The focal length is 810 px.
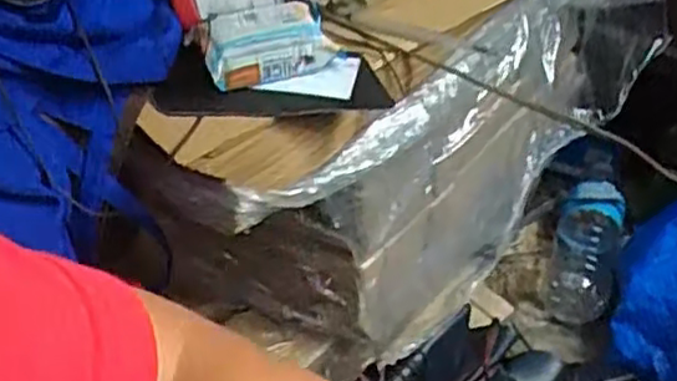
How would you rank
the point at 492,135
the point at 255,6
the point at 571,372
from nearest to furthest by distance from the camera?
the point at 255,6 < the point at 492,135 < the point at 571,372

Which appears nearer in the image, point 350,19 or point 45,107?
point 45,107

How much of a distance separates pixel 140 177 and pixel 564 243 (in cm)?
64.5

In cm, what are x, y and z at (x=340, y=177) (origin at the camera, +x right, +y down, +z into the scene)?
(0.1, -0.8, 52.0)

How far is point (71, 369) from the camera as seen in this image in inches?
7.94

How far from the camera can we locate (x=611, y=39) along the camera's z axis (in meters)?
0.78

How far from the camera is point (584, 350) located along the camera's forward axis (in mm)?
928

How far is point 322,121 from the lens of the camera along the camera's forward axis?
0.53m

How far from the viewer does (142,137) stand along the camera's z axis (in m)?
0.51

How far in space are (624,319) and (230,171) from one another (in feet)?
1.76

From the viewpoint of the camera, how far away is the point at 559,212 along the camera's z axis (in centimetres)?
103.0

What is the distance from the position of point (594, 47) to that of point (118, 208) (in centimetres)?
50.0

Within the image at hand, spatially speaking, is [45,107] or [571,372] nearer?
[45,107]

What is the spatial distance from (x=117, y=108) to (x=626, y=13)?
51.0 centimetres

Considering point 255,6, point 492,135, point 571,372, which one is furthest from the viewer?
point 571,372

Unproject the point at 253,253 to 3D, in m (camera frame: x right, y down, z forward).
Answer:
(-0.069, 0.051, 0.651)

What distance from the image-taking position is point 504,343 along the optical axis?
2.753 feet

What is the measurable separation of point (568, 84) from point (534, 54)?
0.15 meters

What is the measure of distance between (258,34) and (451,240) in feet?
0.96

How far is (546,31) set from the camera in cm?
67.3

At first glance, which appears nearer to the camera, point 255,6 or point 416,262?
point 255,6

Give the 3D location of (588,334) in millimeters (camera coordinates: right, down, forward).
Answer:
(291, 168, 940)

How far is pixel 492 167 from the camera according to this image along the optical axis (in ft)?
2.42
